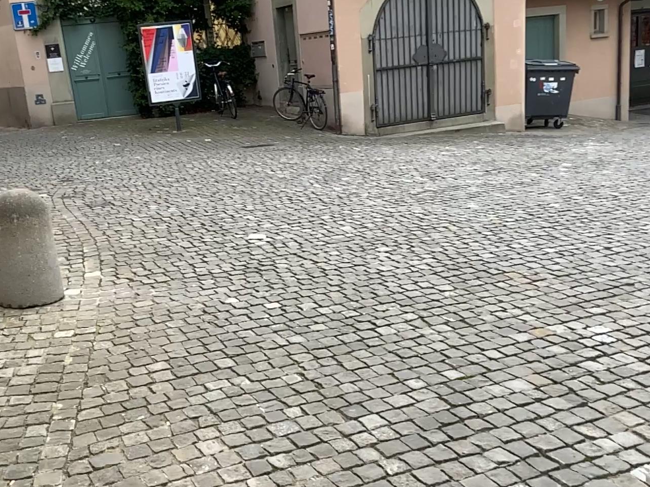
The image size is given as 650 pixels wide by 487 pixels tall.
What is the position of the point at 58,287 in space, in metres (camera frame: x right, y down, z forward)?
(-1.61, 0.26, 4.78)

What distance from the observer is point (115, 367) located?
3833 millimetres

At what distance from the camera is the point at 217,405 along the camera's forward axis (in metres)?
3.41

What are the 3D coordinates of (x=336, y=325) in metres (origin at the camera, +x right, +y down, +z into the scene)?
(0.06, 0.44, 4.37)

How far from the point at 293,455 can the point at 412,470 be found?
17.2 inches

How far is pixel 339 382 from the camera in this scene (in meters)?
3.64

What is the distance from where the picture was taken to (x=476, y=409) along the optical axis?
133 inches

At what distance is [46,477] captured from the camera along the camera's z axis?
285cm

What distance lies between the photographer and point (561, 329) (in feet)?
14.1

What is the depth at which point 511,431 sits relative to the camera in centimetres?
317

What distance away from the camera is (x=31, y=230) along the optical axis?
473 cm

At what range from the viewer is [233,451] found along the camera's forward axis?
3.01 metres

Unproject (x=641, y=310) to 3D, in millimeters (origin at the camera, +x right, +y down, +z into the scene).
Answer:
(1724, 370, 4580)

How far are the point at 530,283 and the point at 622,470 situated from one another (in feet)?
7.44
